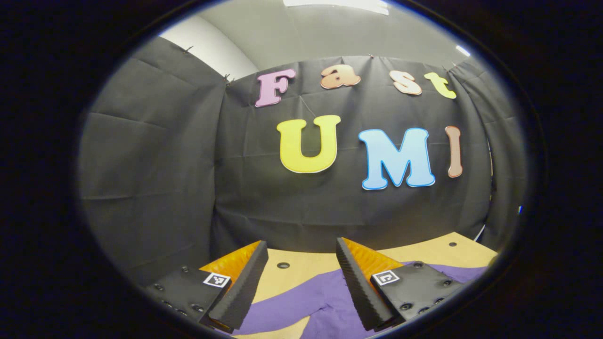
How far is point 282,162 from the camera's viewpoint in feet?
2.677

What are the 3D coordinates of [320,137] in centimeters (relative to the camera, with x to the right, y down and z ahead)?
(10.3, -21.4, 78.4)

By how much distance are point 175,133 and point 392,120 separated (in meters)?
1.291

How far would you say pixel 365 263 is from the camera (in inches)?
3.48

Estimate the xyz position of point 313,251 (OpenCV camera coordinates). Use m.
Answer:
(0.064, 0.475, 0.693)

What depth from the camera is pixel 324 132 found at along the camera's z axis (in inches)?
30.60

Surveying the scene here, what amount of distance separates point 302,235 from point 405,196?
0.565 meters

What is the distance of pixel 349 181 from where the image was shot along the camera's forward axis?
69.3cm

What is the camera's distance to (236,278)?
72 millimetres

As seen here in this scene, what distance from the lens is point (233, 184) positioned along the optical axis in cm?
89.8

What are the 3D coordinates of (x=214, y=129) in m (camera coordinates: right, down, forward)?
(-0.703, -0.395, 1.025)

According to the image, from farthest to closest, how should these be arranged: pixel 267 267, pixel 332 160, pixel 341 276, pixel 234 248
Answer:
pixel 234 248, pixel 332 160, pixel 267 267, pixel 341 276

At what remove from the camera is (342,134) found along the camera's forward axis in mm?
746

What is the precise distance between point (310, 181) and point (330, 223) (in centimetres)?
26.1

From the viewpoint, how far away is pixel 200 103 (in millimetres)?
880

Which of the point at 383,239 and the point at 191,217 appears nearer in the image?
the point at 383,239

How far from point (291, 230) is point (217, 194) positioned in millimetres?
593

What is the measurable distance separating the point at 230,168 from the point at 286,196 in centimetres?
45.7

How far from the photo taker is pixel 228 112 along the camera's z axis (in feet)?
3.461

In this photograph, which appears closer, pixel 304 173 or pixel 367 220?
pixel 367 220

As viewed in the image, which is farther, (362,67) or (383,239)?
(362,67)

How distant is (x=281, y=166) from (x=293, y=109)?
0.424 meters

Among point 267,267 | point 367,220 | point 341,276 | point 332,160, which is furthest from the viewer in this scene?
point 332,160
